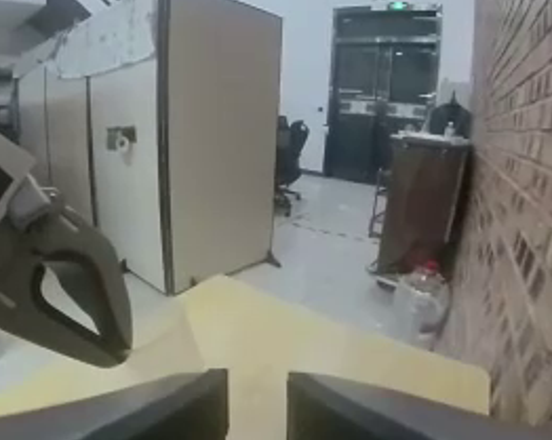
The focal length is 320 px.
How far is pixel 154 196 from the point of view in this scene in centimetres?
173.0

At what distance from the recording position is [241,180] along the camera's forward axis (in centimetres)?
207.9

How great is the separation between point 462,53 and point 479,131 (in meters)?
3.66

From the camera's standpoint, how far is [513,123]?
0.74 meters

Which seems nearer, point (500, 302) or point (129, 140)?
point (500, 302)

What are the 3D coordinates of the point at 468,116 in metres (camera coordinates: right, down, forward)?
(1.868, -0.988, 2.741)

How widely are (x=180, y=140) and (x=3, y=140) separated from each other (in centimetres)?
162.3

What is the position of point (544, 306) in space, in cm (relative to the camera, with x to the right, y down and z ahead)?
(34.1, 11.0, 33.1)

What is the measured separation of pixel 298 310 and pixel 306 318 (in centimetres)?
2.9

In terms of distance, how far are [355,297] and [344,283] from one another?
0.20 m

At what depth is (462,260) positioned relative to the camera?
1.38 metres

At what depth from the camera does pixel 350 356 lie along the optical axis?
51.8 cm

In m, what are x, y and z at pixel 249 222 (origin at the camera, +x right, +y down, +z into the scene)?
(-0.187, 0.014, 2.249)

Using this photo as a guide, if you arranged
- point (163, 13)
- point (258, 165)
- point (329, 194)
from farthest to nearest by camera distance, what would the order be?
point (329, 194) > point (258, 165) > point (163, 13)

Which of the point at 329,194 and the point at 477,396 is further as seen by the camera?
the point at 329,194

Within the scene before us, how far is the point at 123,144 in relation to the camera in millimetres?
1721

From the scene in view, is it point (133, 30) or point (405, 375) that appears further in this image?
point (133, 30)

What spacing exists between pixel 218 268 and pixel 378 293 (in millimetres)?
1127

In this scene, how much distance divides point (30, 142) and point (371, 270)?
3571 millimetres

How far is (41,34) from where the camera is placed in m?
3.31

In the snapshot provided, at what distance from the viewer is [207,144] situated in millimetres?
1799

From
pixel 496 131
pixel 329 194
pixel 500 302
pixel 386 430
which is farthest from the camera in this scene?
pixel 329 194

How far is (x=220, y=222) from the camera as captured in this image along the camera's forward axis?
203.8cm
